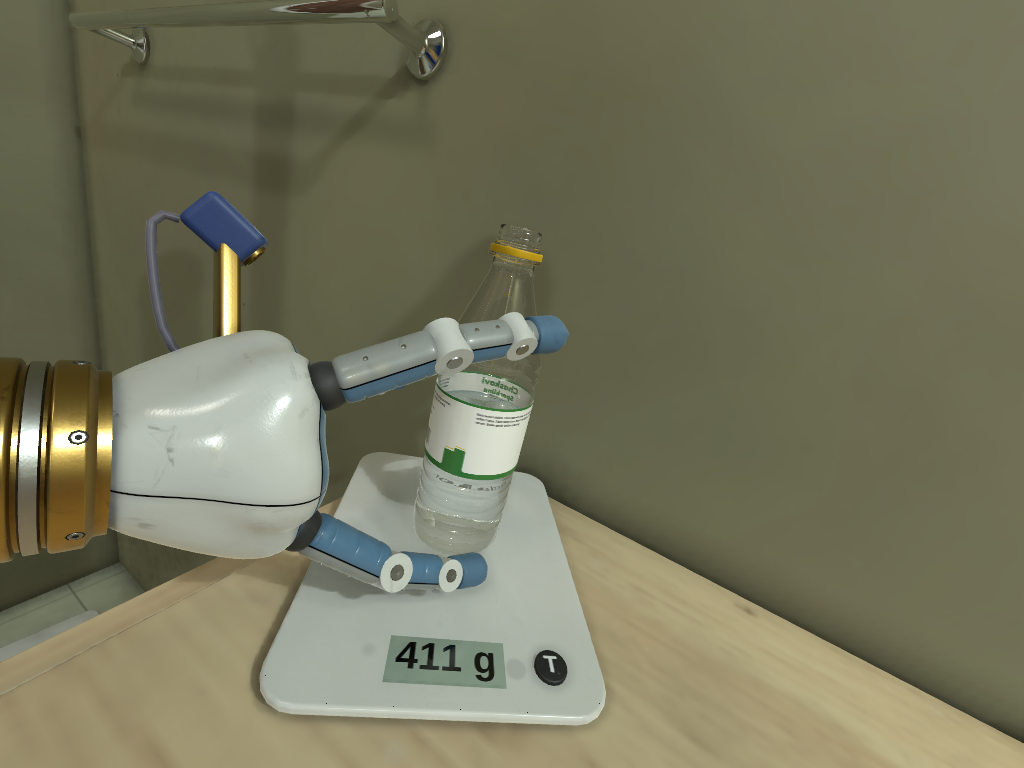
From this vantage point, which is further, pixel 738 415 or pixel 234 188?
pixel 234 188

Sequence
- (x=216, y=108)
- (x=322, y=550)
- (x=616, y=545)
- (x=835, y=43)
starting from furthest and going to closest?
(x=216, y=108), (x=616, y=545), (x=835, y=43), (x=322, y=550)

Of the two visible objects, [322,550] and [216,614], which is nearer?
[322,550]

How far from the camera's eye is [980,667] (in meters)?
0.269

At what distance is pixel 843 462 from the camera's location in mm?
286

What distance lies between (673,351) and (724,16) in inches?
9.01

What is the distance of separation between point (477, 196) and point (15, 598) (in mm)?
1400

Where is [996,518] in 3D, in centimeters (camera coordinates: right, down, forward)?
(30.1, 8.3, 25.3)

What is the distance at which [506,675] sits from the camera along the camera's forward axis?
0.681 ft

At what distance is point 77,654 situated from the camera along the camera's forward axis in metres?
0.189

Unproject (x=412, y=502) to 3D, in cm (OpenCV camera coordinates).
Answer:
(-7.8, 9.3, 31.9)

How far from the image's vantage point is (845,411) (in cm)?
28.1

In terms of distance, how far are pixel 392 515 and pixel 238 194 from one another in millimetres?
538

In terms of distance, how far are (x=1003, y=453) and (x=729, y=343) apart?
0.164 m

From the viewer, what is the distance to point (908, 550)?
277mm

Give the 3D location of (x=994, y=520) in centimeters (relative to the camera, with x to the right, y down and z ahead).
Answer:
(30.0, 8.5, 25.4)

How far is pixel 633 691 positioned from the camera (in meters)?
0.234

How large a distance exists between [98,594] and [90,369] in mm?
1354

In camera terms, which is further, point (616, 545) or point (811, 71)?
point (616, 545)

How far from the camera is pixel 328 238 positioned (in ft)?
1.632

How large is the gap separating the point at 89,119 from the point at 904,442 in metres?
1.252

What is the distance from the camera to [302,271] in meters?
0.531

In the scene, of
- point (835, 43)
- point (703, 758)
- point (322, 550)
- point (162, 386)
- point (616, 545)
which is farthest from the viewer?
point (616, 545)
